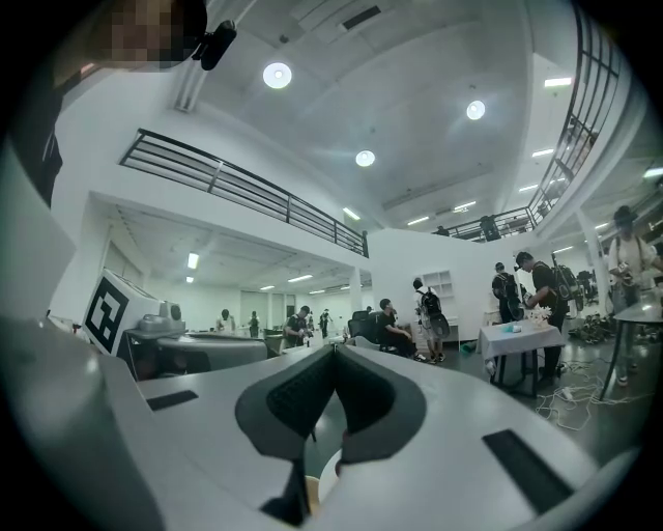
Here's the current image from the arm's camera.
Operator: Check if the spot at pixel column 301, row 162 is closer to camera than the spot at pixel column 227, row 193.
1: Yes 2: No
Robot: 2
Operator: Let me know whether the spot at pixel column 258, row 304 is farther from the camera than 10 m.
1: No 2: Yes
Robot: 1
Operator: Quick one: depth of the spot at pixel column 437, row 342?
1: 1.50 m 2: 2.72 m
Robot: 2
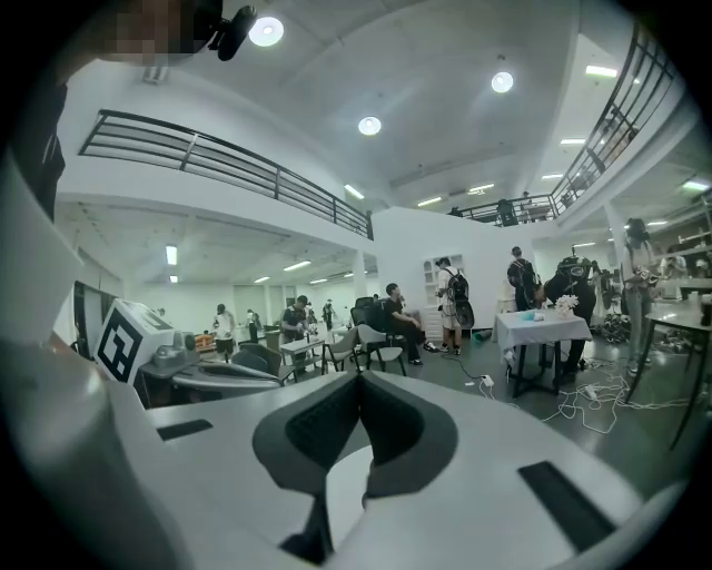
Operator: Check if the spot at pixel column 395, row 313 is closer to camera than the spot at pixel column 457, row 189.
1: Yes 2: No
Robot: 1
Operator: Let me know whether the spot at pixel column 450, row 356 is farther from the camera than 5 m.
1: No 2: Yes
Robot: 1
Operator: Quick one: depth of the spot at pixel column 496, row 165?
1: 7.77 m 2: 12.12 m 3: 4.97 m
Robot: 3
